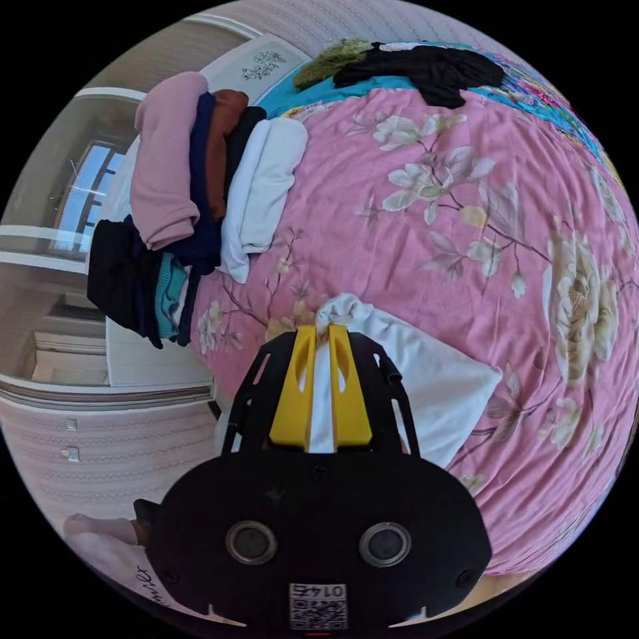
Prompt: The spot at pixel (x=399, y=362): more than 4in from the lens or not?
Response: yes

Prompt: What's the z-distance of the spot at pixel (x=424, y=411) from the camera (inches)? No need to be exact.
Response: 6in

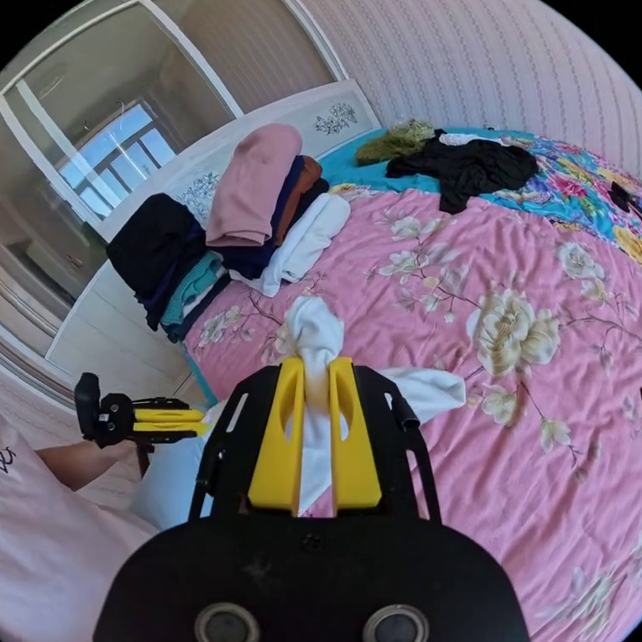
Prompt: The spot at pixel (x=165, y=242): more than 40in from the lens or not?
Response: no

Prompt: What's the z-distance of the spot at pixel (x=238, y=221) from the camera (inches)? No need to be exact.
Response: 17in

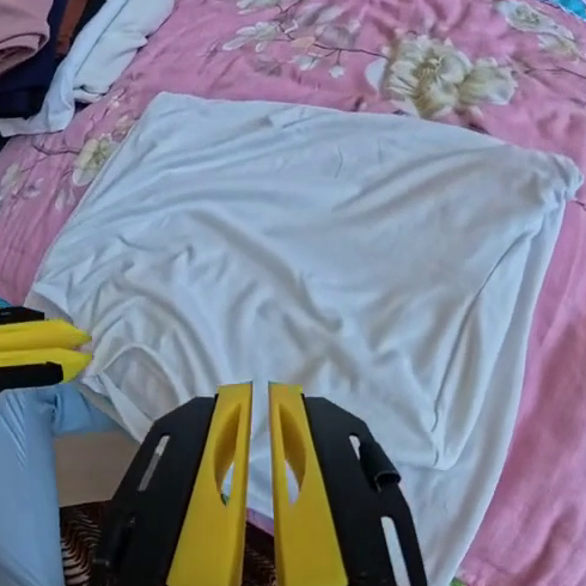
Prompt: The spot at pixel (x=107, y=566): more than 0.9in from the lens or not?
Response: yes

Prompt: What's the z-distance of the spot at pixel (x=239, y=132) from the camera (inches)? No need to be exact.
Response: 12in

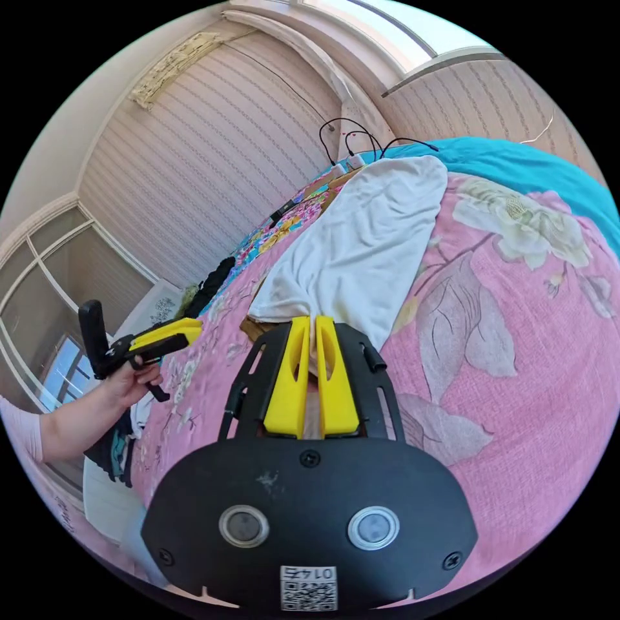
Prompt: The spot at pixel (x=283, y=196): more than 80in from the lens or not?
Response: no

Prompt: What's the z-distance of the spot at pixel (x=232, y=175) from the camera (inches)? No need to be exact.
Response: 42in

